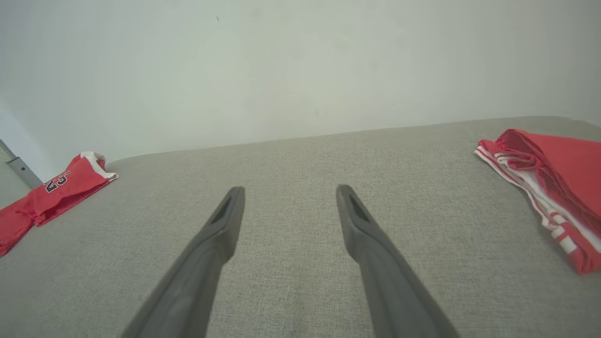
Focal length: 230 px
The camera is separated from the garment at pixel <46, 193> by 40 centimetres.
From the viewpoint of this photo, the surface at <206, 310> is 7 centimetres away.
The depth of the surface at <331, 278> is 20 centimetres.
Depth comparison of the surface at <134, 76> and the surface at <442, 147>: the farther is the surface at <134, 76>.
